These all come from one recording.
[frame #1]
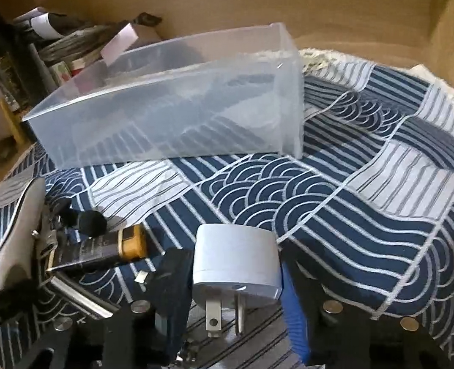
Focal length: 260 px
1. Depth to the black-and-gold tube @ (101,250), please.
About 0.145 m.
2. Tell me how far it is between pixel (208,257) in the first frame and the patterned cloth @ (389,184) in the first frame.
About 0.134 m.
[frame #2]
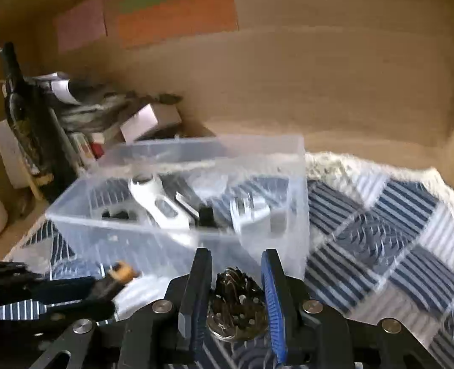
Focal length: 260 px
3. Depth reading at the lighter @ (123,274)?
About 0.173 m.
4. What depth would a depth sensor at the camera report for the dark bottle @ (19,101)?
About 0.288 m.
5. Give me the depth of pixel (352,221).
About 0.262 m.
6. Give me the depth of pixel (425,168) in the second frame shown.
About 0.311 m.
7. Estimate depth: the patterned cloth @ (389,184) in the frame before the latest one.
About 0.153 m.
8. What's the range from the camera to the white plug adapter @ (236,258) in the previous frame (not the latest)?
About 0.097 m.
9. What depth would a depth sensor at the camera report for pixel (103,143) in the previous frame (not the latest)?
About 0.211 m.
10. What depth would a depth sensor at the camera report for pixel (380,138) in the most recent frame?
About 0.336 m.
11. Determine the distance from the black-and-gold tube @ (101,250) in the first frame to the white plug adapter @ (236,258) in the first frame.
About 0.096 m.
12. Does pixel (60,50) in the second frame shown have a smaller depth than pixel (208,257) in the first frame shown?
No.
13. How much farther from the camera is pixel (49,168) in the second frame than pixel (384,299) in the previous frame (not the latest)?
0.259 m.
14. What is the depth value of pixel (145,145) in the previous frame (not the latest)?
About 0.209 m.
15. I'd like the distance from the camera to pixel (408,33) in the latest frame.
About 0.235 m.
